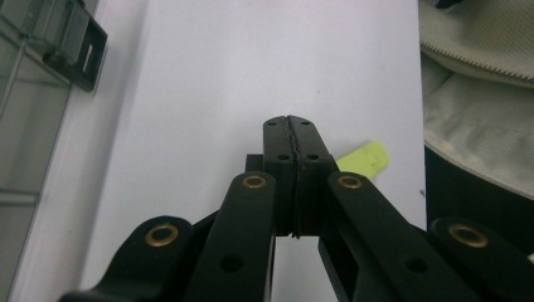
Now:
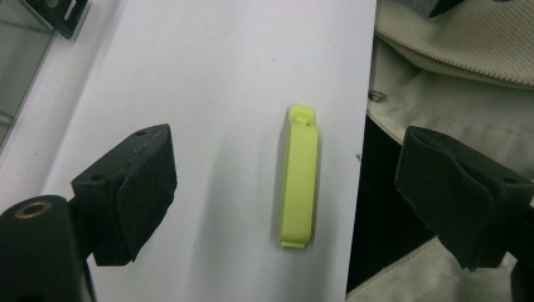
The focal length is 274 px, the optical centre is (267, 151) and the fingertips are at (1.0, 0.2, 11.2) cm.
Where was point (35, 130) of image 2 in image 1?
[65, 204]
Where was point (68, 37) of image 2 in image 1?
[88, 90]
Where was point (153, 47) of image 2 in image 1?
[183, 89]
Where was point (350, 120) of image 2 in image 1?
[409, 153]
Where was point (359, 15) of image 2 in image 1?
[402, 30]
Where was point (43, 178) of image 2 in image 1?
[81, 260]
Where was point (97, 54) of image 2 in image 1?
[123, 104]
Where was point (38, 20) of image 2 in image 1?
[53, 76]
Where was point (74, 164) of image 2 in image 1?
[114, 239]
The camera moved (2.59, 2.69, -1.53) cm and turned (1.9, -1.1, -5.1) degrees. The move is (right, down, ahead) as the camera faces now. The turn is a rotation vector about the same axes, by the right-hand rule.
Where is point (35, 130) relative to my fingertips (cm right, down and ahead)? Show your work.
Match in image 1: (65, 204)
Lens distortion: small
Corrected for the turn = (65, 204) rotated by (-1.9, 1.1, 5.1) degrees = (68, 195)
Shift in y = 195 − 130 = 65 px
Pixels from centre = 195 − 151 = 44 px
Depth = (focal length × move down − pixels from centre × move ahead) / shift = (274 × 2.69 − 44 × (-1.53)) / 65 = (737.06 − (-67.32)) / 65 = 804.38 / 65 = 12.4 cm
Right of the camera = (x − centre x) × depth / focal length = (35 − 267) × 12.4 / 274 = -10.5 cm
Down from the camera = (y − centre y) × depth / focal length = (130 − 151) × 12.4 / 274 = -1.0 cm
Offset = (right, down, depth) − fingertips = (-10.5, -1.0, 12.4) − (1.0, 0.2, 11.2) = (-11.5, -1.2, 1.2) cm
Between the fingers? no
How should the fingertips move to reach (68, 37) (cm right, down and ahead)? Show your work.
Match in image 1: (88, 90)
Lens distortion: small
Corrected for the turn = (88, 90) rotated by (-1.9, 1.1, 5.1) degrees = (102, 85)
Shift in y = 85 − 37 = 48 px
Pixels from centre = 85 − 151 = -66 px
Depth = (focal length × move down − pixels from centre × move ahead) / shift = (274 × 2.69 − (-66) × (-1.53)) / 48 = (737.06 − 100.98) / 48 = 636.08 / 48 = 13.3 cm
Right of the camera ≈ -9.8 cm
Down from the camera ≈ -5.6 cm
Offset = (right, down, depth) − fingertips = (-9.8, -5.6, 13.3) − (1.0, 0.2, 11.2) = (-10.8, -5.8, 2.1) cm
Between the fingers? no
